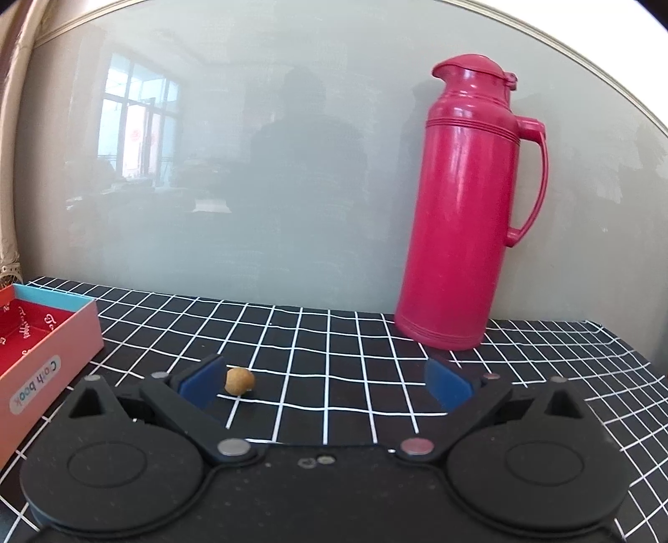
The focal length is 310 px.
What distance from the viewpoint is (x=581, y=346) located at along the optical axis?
0.39 m

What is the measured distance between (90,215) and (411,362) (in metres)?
0.58

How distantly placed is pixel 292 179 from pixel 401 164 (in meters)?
0.16

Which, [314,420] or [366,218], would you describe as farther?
[366,218]

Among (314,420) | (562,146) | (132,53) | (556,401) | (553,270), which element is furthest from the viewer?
(553,270)

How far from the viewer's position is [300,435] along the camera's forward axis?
22.4 cm

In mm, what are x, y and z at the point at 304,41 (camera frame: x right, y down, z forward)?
(-33, -361, 360)

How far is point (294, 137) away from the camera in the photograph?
41.0cm

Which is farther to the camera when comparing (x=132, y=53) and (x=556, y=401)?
(x=132, y=53)

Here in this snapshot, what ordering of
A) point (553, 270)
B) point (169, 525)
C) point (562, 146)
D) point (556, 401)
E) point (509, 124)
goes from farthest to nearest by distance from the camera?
point (553, 270) > point (562, 146) > point (509, 124) > point (556, 401) > point (169, 525)

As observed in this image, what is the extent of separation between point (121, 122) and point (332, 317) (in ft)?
1.58

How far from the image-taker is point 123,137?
39.7 centimetres

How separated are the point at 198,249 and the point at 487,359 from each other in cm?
44.6

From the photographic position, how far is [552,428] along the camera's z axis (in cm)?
5.2

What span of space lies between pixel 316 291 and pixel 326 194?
148mm

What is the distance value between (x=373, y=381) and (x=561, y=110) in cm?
56.8

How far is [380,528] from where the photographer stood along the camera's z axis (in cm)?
3.6

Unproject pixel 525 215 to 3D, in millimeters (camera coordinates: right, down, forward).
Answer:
(338, -117, 443)

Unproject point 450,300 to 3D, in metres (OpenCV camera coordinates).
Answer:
(0.152, 0.019, 0.363)

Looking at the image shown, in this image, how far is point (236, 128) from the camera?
0.40m

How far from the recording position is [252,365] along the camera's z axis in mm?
307

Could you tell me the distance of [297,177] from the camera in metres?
0.43

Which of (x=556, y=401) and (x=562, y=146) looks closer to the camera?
(x=556, y=401)
